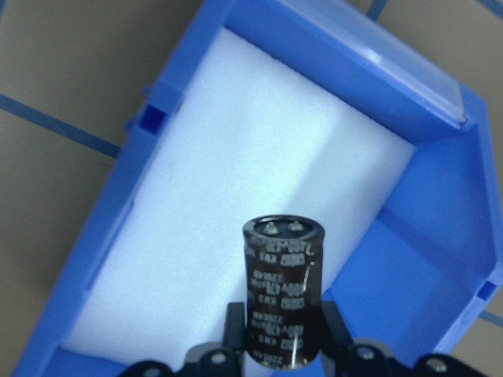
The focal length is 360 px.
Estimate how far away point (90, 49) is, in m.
0.265
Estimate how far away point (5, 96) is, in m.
0.263
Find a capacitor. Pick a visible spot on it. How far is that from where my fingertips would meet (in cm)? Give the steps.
Where the fingertips would meet: at (280, 322), depth ≈ 16.0 cm
Capacitor: at (282, 290), depth ≈ 13.0 cm
Ahead = object depth − fingertip depth = 13.0 − 16.0 = -3.0 cm
Right of the fingertips ≈ -0.1 cm
Down from the fingertips ≈ -2.3 cm
Straight-line distance = √(ahead² + right² + down²) = √((-3.0)² + (-0.1)² + (-2.3)²) = 3.8 cm
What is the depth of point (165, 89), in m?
0.198
